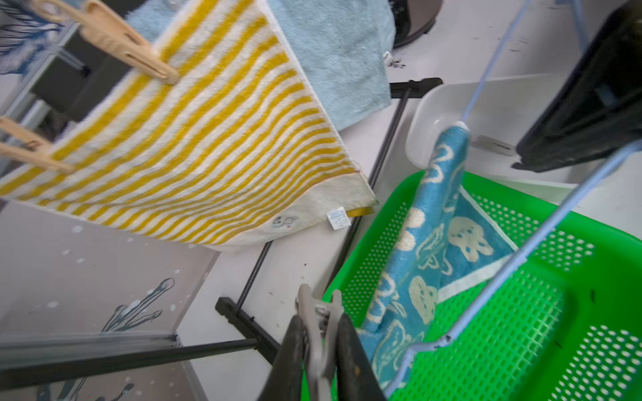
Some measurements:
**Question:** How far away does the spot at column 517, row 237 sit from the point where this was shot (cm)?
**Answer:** 27.7 cm.

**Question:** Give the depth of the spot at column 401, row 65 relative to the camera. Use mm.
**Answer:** That's 549 mm.

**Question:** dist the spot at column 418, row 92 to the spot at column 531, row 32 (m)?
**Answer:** Straight line: 0.212 m.

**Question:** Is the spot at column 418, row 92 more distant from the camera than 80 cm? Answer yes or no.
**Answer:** no

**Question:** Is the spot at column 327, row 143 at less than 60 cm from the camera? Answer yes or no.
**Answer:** yes

